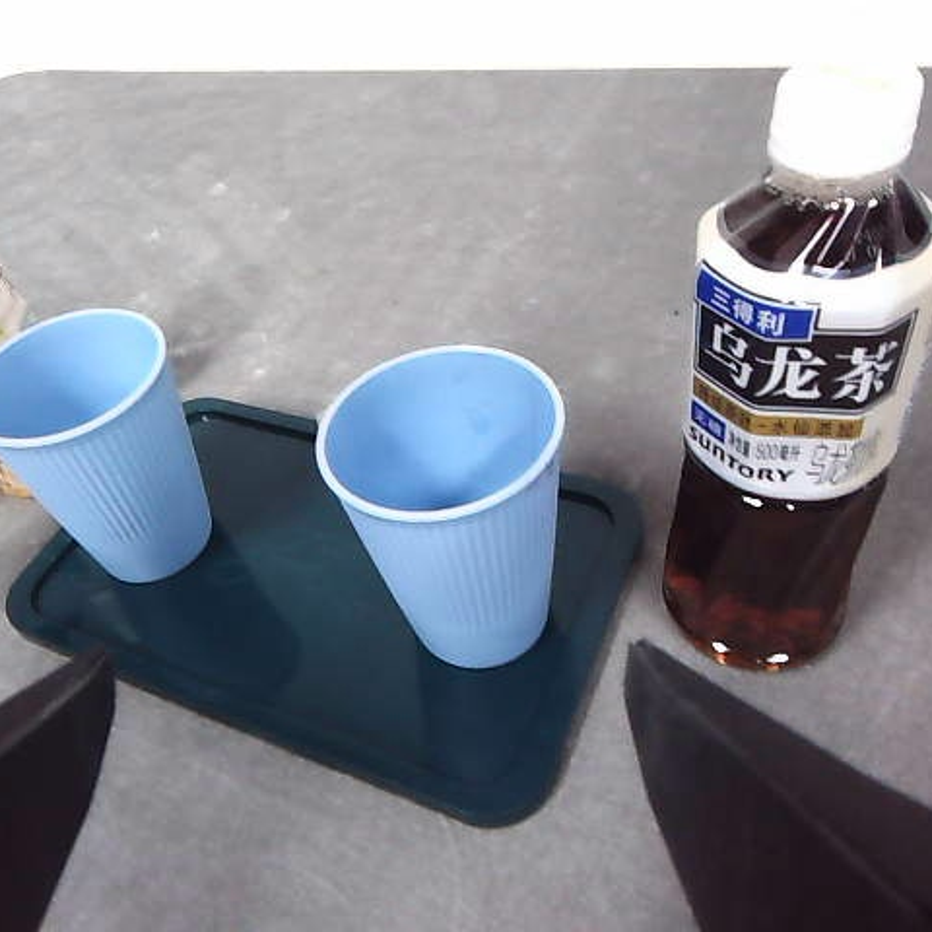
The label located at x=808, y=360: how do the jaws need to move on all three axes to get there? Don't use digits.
right: eleven centimetres, then up: two centimetres, then forward: eleven centimetres
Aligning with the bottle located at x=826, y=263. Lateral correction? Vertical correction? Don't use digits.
right: eleven centimetres, then up: four centimetres
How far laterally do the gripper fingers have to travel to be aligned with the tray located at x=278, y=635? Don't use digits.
left: four centimetres
